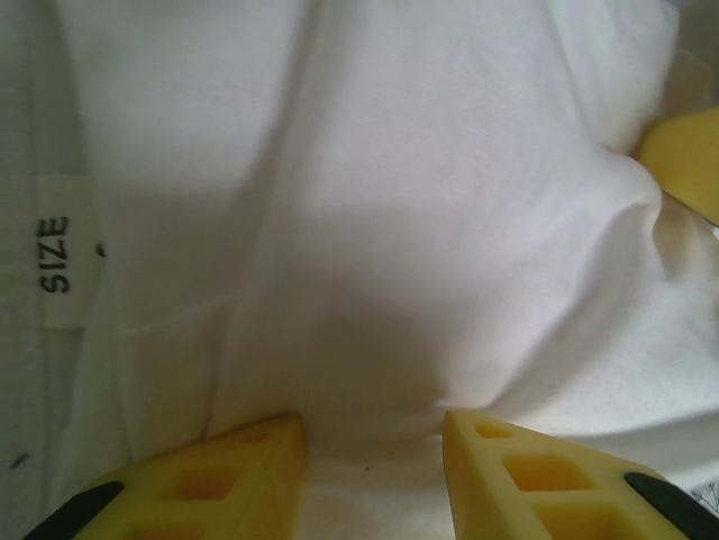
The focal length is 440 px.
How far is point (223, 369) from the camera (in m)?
0.08
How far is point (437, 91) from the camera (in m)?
0.10
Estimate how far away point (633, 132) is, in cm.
13.4
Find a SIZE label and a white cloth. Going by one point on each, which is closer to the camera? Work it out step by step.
SIZE label: at (69, 239), depth: about 6.9 cm
White cloth: at (378, 218), depth: about 9.3 cm
Comparison: 6.9 < 9.3
Closer: SIZE label
